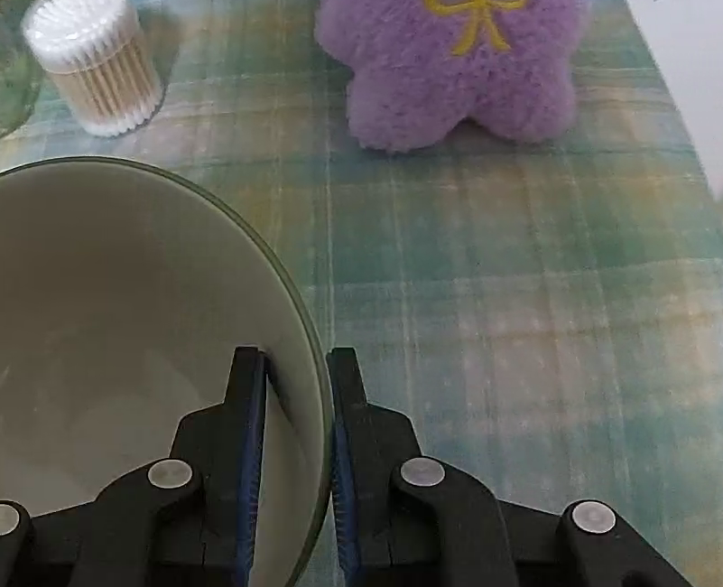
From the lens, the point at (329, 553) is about 200 mm away.
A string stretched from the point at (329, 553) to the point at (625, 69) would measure 304 mm.
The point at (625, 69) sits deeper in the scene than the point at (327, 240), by 42 mm.
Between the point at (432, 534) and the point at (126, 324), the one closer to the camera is the point at (432, 534).
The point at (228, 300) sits 125 mm from the camera.
